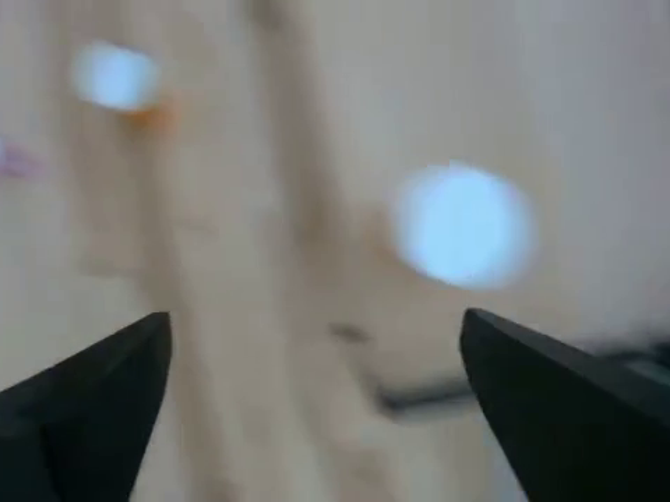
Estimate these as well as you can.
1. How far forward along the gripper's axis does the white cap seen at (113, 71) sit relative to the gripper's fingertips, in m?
0.251 meters.
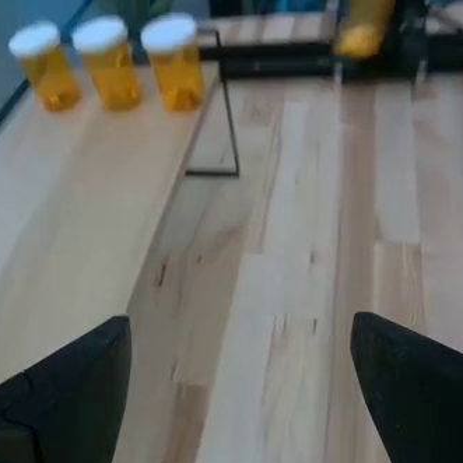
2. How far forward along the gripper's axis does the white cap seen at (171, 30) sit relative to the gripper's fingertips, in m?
0.306 meters.
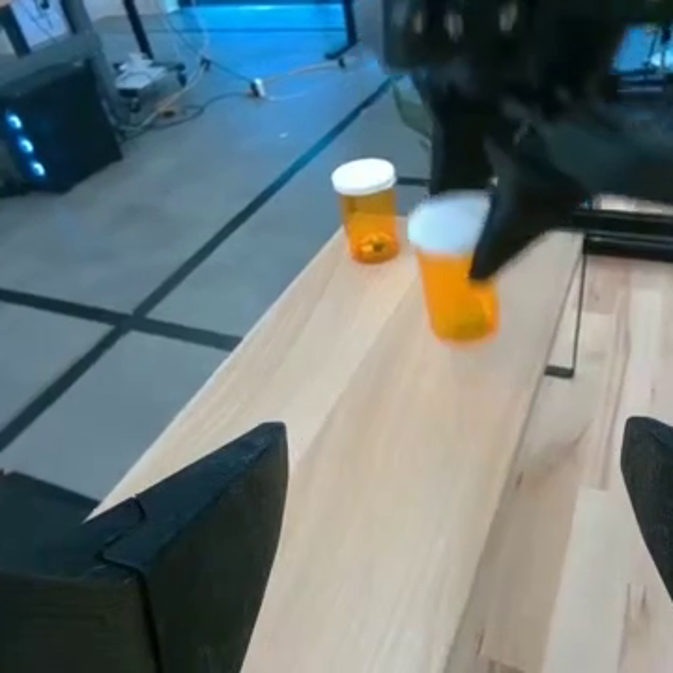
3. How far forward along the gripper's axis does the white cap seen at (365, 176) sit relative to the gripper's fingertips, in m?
0.349 meters.
